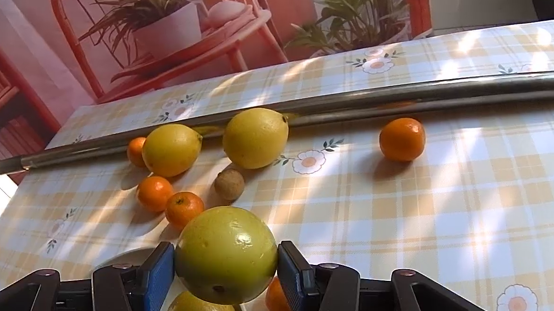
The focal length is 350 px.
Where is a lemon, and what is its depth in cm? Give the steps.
Pixel: (172, 150)
Opposite edges: (149, 170), (191, 128)
Apparent span = sqrt((191 - 149)^2 + (170 - 128)^2) = 59 px
True span: about 6.1 cm
Distance from the camera = focal length * true span / apparent span = 350 * 6.1 / 59 = 36.2 cm
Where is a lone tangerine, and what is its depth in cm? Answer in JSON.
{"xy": [403, 139], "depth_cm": 25.1}
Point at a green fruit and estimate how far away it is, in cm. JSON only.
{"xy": [226, 253], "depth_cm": 12.1}
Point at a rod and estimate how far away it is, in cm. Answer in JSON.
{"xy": [384, 100], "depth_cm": 29.5}
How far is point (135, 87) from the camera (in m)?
0.736
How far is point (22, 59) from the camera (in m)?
0.614
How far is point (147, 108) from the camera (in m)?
0.533
